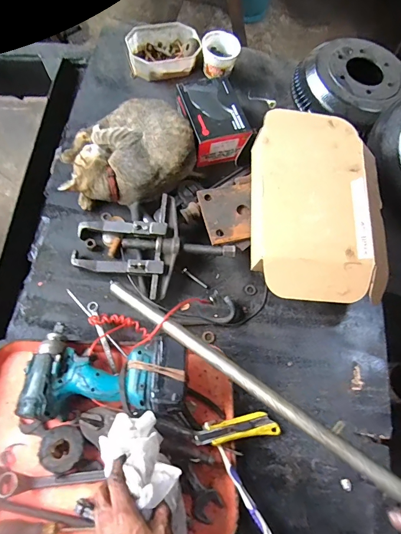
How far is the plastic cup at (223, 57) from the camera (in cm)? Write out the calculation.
Edge pixels: (221, 30), (221, 77)
Actual size across the view: about 11.9 cm
Size in the image = 77 - 30 = 47 px
Focal length: about 350 px
Depth = focal length * actual size / size in the image = 350 * 11.9 / 47 = 88.6 cm
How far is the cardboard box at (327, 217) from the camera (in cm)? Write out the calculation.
Edge pixels: (316, 114), (316, 302)
Actual size across the view: about 35.7 cm
Size in the image = 302 - 114 = 188 px
Depth = focal length * actual size / size in the image = 350 * 35.7 / 188 = 66.5 cm
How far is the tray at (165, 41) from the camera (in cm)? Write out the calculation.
Edge pixels: (127, 51), (201, 51)
Actual size across the view: about 19.0 cm
Size in the image = 201 - 127 = 74 px
Depth = focal length * actual size / size in the image = 350 * 19.0 / 74 = 89.9 cm
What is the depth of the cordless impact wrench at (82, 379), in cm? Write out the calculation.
Edge pixels: (24, 372), (183, 371)
Actual size across the view: about 24.4 cm
Size in the image = sqrt((183 - 24)^2 + (372 - 371)^2) = 159 px
Depth = focal length * actual size / size in the image = 350 * 24.4 / 159 = 53.7 cm
